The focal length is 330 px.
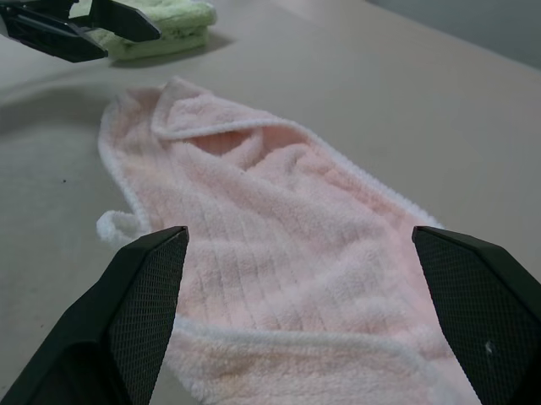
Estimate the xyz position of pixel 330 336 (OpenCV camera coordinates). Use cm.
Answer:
(3.4, 7.4, 18.5)

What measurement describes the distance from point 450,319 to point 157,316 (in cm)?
7.1

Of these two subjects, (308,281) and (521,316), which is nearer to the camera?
(521,316)

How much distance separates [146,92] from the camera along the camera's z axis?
0.344 meters

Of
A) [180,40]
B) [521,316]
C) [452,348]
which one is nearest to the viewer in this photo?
[521,316]

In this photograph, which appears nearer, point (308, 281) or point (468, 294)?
point (468, 294)

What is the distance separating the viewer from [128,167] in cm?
27.7

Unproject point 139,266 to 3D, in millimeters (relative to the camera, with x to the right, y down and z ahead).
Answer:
(-27, 13, 69)

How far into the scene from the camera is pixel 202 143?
30.2 cm

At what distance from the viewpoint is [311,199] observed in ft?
0.860

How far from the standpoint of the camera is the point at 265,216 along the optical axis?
0.246m

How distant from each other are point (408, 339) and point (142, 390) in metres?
0.163

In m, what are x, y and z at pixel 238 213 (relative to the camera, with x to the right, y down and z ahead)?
(-0.022, 0.007, 0.246)

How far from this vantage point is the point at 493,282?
67 millimetres

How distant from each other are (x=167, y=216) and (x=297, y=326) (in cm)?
12.0

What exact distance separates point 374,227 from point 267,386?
13.6 centimetres

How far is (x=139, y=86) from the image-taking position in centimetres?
36.5

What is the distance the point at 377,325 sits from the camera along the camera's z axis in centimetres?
19.3

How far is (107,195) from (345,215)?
185 millimetres

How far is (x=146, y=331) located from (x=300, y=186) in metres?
0.214

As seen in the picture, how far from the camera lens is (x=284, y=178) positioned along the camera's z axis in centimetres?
27.8

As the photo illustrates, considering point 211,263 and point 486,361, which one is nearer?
point 486,361

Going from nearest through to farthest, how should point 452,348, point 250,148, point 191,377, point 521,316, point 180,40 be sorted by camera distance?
1. point 521,316
2. point 452,348
3. point 191,377
4. point 250,148
5. point 180,40
